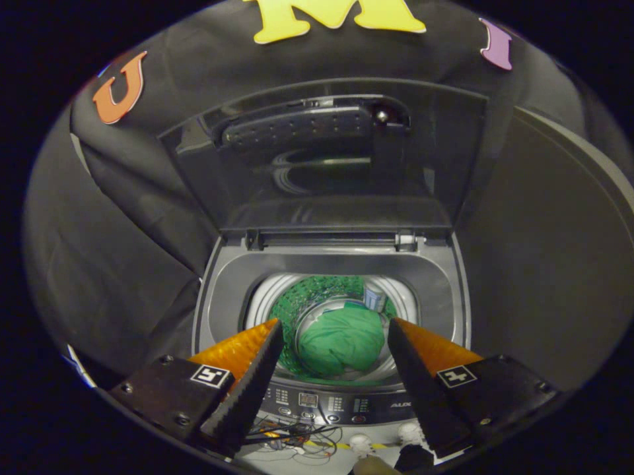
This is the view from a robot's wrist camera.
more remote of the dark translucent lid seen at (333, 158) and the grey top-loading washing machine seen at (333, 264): The grey top-loading washing machine
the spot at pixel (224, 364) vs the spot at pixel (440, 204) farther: The spot at pixel (440, 204)
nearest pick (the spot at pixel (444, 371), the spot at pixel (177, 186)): The spot at pixel (444, 371)
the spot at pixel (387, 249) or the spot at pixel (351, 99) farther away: The spot at pixel (387, 249)
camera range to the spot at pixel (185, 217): 30 inches
